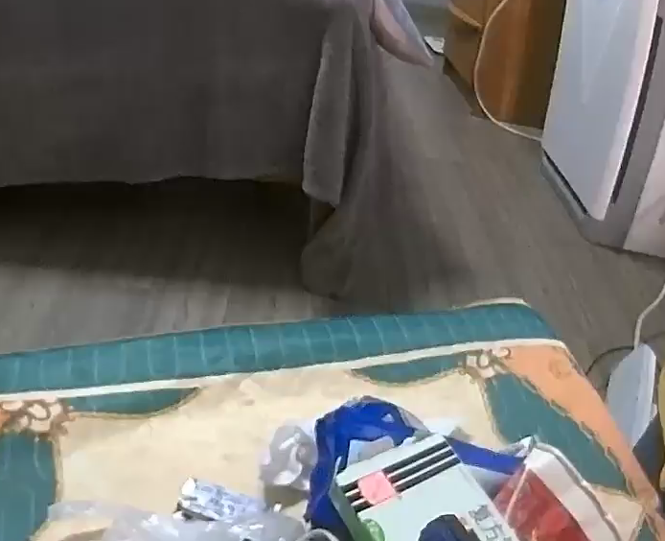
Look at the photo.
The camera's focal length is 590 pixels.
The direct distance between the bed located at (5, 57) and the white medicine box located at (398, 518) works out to 32.2 inches.
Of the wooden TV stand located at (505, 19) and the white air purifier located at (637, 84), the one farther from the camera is the wooden TV stand.
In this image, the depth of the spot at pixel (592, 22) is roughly 43.3 inches.
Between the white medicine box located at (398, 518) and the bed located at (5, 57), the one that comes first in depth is the white medicine box.
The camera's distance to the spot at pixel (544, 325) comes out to 19.5 inches.
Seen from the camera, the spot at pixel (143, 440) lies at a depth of 13.7 inches.
